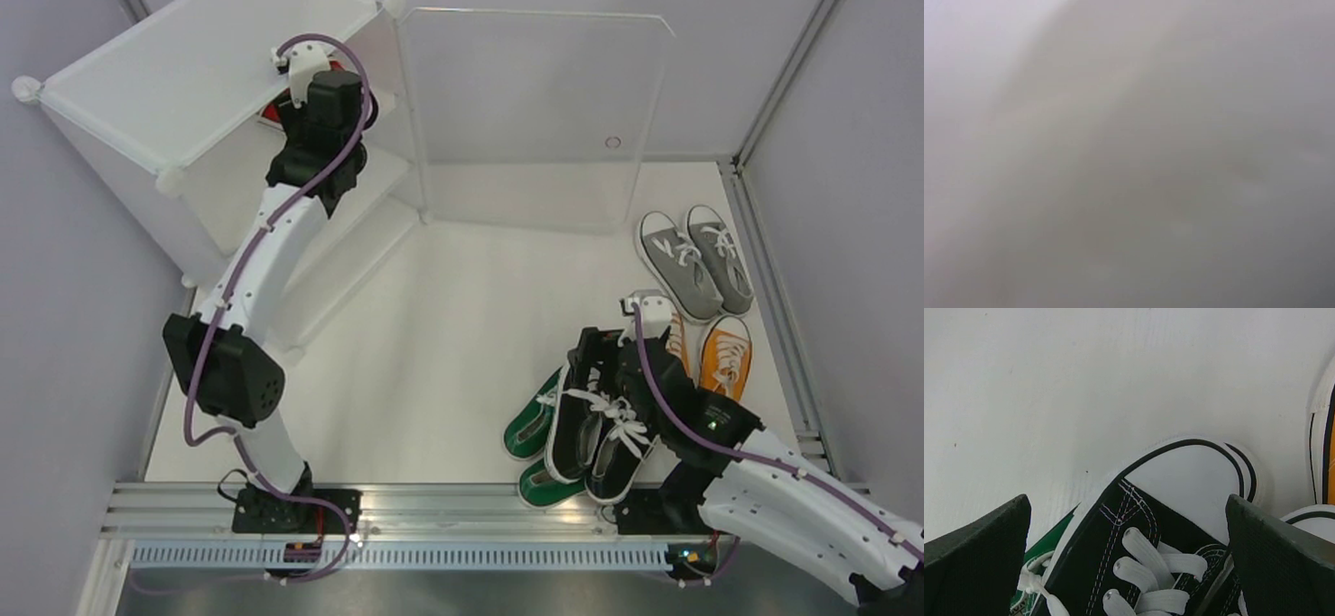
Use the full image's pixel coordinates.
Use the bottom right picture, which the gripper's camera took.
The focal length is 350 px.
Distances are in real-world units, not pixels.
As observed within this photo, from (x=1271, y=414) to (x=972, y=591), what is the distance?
250 mm

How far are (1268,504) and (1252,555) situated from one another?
0.533ft

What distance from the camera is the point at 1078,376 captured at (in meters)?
0.319

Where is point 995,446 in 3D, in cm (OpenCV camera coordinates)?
(-12.3, -1.5, 32.3)

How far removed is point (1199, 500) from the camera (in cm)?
19.3

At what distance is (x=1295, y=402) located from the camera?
0.275 m

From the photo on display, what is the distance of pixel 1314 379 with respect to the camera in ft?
0.904

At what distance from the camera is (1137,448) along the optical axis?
0.294 metres

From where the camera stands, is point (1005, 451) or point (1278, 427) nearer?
point (1278, 427)

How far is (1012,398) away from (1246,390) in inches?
8.30

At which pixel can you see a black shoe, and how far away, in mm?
(1141, 543), 179 mm

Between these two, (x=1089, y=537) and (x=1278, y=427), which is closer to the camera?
(x=1089, y=537)

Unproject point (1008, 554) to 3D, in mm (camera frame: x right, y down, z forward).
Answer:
(-42, 32, 122)

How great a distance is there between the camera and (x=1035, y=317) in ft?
1.120

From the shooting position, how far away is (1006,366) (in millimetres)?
337

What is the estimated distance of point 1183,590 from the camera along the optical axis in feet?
0.555

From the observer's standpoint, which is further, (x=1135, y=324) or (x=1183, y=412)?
(x=1135, y=324)
